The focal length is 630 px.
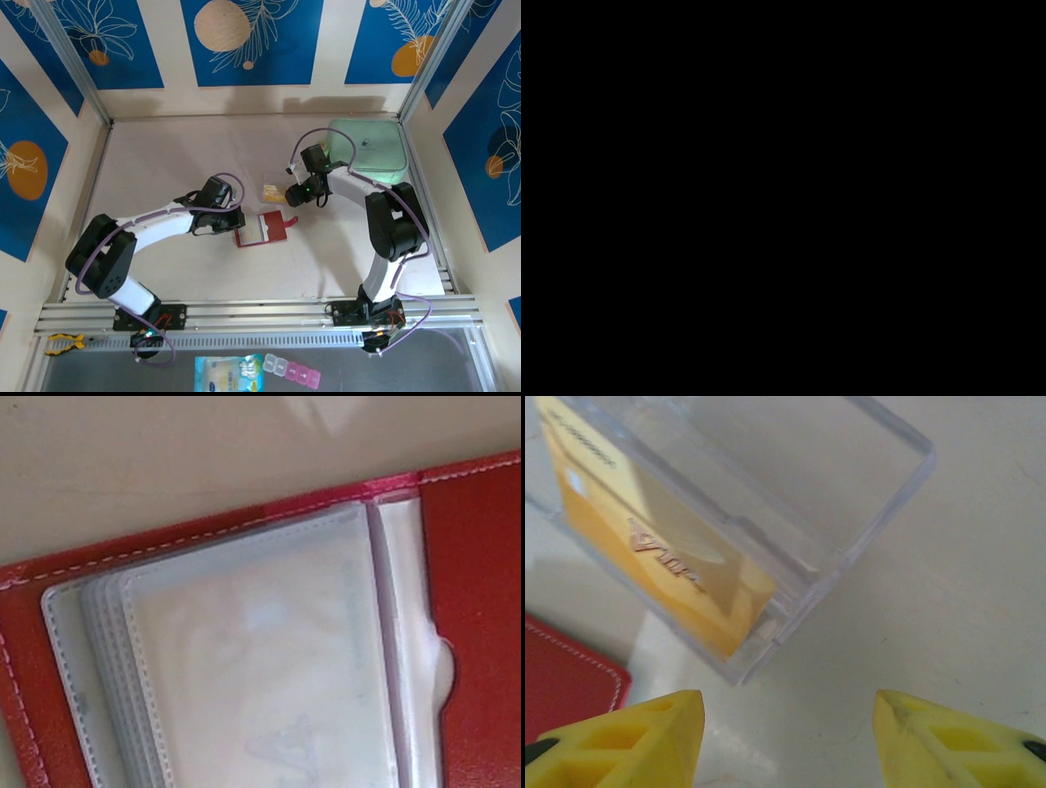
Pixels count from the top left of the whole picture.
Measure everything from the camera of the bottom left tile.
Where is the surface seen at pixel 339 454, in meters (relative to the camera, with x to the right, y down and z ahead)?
(0.018, -0.031, 0.142)

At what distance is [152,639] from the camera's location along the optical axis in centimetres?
11.5

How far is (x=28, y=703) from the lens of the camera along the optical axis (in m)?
0.111

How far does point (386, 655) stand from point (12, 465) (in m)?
0.090

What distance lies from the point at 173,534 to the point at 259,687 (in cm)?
3.5

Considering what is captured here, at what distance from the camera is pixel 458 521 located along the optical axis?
0.155 metres

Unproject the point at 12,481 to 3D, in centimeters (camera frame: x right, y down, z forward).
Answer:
(-4.2, -1.9, 11.0)

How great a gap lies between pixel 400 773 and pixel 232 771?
5.3cm

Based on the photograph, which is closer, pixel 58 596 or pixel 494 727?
pixel 58 596

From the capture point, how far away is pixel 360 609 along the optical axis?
136mm

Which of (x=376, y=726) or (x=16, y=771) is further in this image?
(x=376, y=726)

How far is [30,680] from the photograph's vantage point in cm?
11.1

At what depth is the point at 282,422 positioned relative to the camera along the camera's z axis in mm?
134

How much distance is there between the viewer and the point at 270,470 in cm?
13.4

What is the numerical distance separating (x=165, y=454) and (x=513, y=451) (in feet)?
0.310

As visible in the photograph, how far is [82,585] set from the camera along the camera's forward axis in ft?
0.367

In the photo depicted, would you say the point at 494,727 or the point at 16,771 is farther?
the point at 494,727
